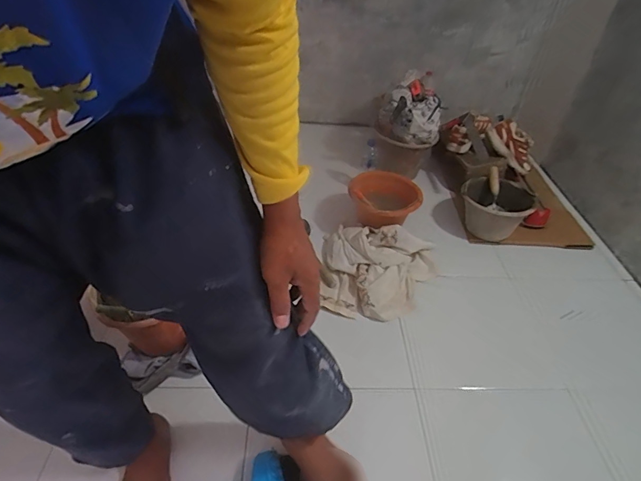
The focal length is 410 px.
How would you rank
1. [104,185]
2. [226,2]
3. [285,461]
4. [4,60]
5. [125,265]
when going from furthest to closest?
1. [285,461]
2. [125,265]
3. [104,185]
4. [226,2]
5. [4,60]

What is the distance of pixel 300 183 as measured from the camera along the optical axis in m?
0.475

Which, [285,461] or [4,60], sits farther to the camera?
[285,461]

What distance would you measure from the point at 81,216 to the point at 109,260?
6.3cm

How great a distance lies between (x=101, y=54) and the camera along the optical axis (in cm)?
22.9

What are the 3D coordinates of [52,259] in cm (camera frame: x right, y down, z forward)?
(-29.8, 2.1, 46.2)

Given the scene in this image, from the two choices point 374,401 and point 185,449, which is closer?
point 185,449

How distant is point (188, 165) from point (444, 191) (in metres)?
1.534

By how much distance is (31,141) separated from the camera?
10.36 inches

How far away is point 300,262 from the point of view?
0.485 m

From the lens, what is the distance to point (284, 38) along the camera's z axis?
380 millimetres

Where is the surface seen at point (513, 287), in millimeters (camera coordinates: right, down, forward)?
(671, 163, 1409)

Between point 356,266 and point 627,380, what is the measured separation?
89.1cm

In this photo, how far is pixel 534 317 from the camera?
138.0cm

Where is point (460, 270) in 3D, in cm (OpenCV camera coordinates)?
(49.7, 10.6, 144.8)

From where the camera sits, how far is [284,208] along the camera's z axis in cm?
47.8

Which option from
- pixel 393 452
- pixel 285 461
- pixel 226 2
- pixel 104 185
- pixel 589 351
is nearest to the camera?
pixel 226 2

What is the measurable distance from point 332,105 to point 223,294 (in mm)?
1922

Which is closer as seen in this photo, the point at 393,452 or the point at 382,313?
the point at 393,452

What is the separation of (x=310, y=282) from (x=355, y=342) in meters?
0.710

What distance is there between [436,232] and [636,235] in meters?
0.701

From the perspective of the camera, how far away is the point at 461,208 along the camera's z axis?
173.8 cm

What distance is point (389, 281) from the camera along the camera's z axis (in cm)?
127.0
